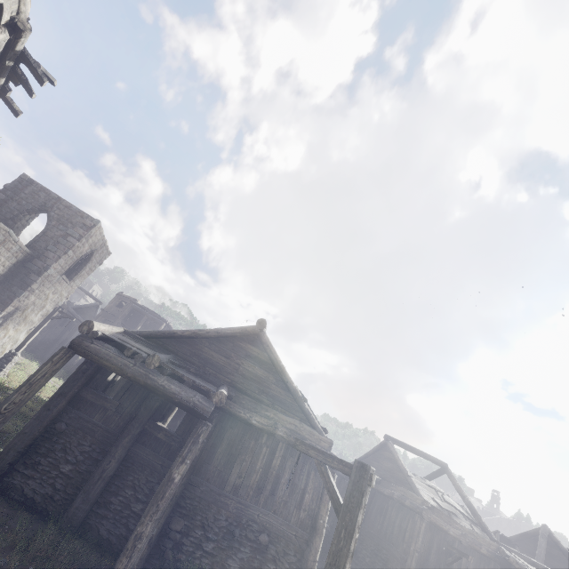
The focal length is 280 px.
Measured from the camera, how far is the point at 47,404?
898 centimetres

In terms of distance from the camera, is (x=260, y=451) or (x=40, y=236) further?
(x=40, y=236)

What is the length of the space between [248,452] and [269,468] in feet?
2.91

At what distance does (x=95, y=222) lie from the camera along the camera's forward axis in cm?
2148

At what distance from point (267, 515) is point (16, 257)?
20.7m

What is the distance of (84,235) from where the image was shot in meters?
21.0

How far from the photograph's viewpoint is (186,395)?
8.27m

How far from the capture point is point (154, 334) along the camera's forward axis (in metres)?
10.9

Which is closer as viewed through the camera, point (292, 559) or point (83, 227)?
point (292, 559)

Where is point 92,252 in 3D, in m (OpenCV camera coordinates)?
(-16.00, -2.62, 23.66)

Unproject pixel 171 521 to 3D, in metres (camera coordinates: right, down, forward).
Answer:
(-3.42, 7.14, 8.58)

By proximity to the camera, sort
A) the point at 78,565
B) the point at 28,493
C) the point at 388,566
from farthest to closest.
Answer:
the point at 388,566 → the point at 28,493 → the point at 78,565

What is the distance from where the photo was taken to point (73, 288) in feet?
79.7

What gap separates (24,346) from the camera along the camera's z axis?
19078mm

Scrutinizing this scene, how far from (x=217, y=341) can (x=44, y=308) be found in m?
19.2

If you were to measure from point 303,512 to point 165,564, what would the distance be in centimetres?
429

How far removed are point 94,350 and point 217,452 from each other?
5.21 m

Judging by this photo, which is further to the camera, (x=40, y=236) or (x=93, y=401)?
(x=40, y=236)

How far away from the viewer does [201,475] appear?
9.33m

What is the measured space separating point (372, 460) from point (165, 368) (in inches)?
779

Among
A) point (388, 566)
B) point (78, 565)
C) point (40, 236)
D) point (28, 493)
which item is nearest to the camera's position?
point (78, 565)

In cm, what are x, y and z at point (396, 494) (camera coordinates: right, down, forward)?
(692, 1293, 1750)

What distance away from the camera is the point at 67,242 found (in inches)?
799
